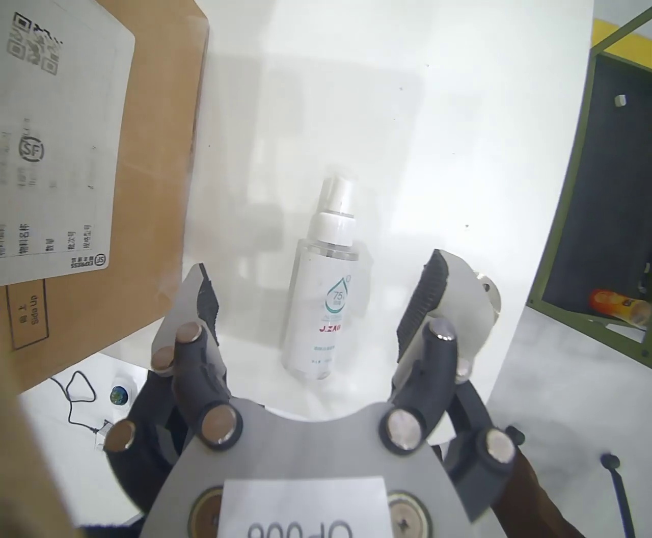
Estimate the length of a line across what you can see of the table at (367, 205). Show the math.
True size: about 27.7 cm
Edge pixels: (190, 195), (552, 216)
Apparent size = sqrt((552 - 190)^2 + (216 - 195)^2) = 363 px
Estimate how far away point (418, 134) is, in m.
0.170
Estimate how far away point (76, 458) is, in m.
1.055
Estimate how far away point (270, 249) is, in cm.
19.8
